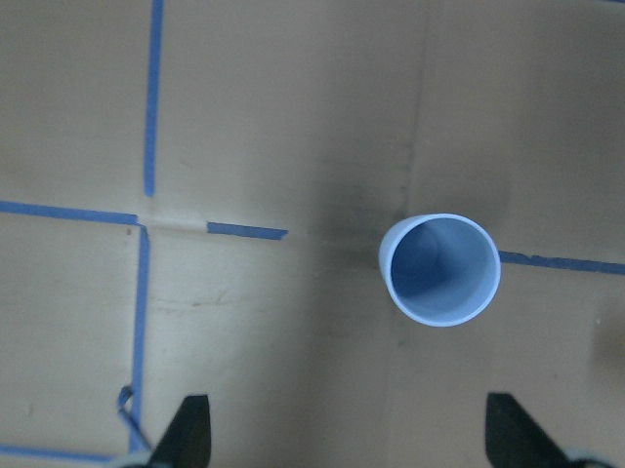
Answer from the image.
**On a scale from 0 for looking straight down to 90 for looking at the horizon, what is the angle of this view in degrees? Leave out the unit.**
6

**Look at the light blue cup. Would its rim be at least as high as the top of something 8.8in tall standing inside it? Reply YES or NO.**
NO

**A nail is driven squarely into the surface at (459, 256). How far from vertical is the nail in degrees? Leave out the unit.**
84

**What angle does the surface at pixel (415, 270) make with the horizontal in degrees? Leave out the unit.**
3

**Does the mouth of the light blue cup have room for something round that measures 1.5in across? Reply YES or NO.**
YES

